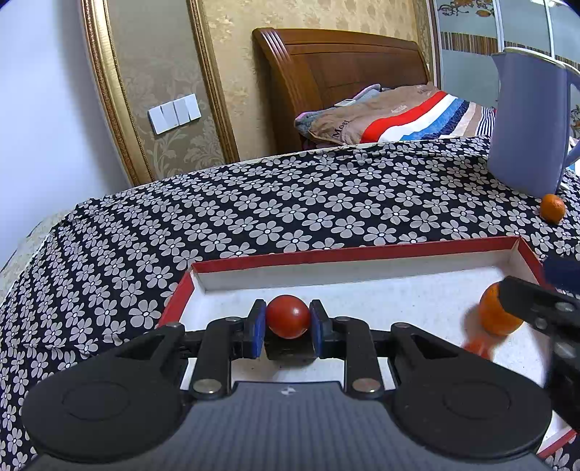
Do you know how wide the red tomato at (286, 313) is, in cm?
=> About 2.4 centimetres across.
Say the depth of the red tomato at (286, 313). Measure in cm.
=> I'd say 13.5 centimetres.
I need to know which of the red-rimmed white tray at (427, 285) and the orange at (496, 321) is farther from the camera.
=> I think the red-rimmed white tray.
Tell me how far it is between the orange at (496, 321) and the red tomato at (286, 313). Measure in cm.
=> Approximately 15.8 centimetres.
